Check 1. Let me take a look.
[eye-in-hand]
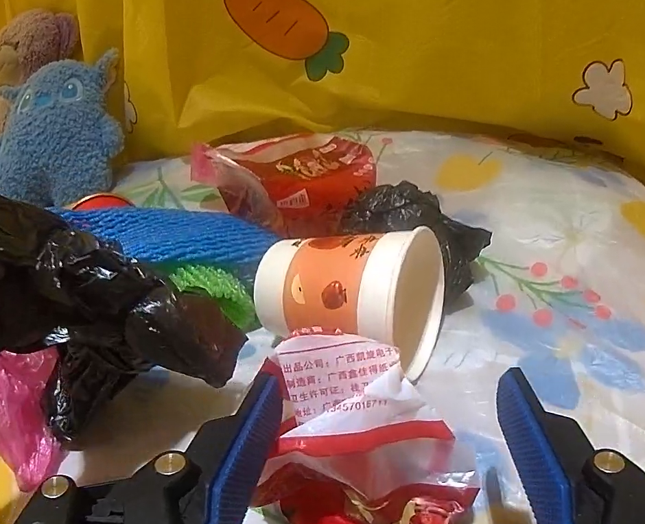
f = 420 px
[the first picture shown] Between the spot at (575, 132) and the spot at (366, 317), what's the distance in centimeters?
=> Around 34.6 cm.
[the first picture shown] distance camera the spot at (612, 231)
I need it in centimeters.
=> Around 27.3 cm.
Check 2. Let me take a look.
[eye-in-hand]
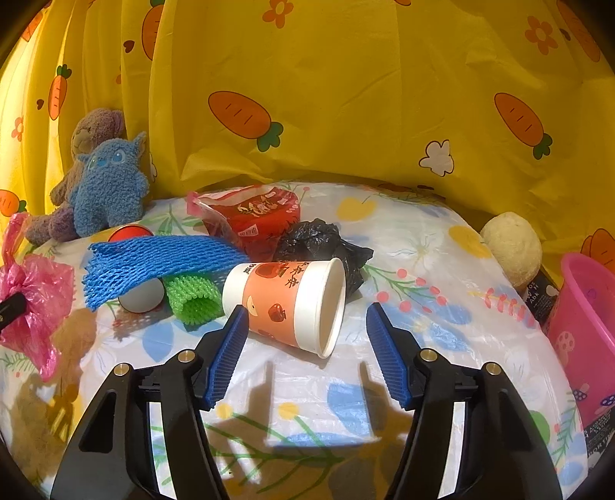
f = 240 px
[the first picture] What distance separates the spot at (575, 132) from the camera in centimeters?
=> Around 36.7 cm.
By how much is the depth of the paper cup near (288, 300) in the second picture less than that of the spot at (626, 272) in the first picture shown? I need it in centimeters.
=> 9.3 cm.
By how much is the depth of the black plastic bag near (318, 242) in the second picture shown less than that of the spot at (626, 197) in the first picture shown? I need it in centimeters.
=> 9.6 cm.
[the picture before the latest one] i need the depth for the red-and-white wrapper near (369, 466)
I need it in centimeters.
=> Around 11.2 cm.
